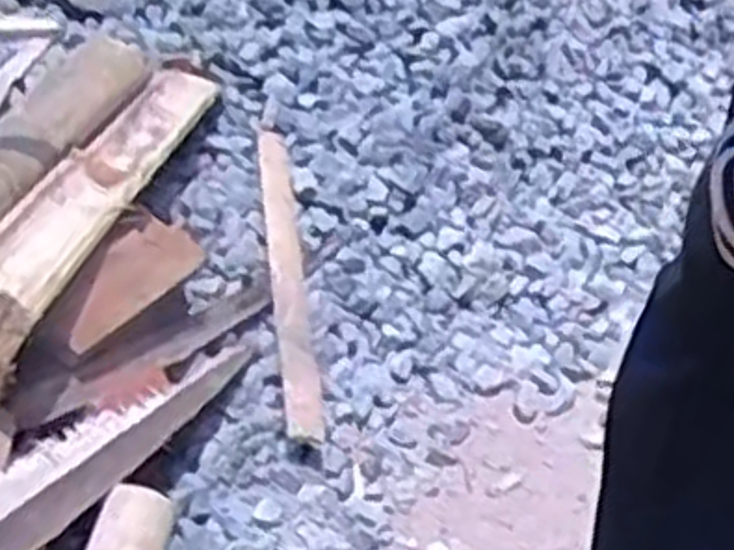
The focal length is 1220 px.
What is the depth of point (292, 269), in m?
1.09
